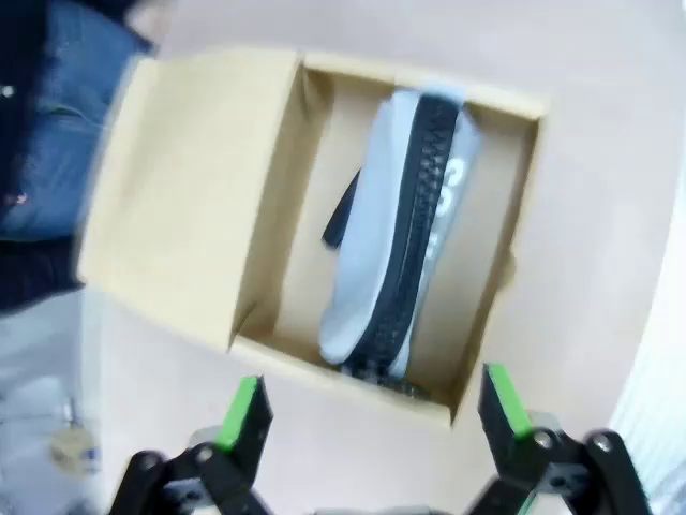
[request] distance camera the pouch at 391,231
I need it in inches. A rough figure will do.
[reply] ~9 inches
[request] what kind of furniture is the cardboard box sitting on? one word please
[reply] table
[request] Compute the norm of the vector from the spot at 215,141 to the pouch at 391,231. I need it in inches. A rough figure will do.
[reply] ~6 inches
[request] If I'm looking through this camera, how far away is the spot at 215,141 in inches? A rough figure will do.
[reply] ~11 inches
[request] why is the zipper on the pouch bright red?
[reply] the zipper is actually black, not red.
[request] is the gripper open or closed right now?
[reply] it's open, with its two fingers spread well apart.
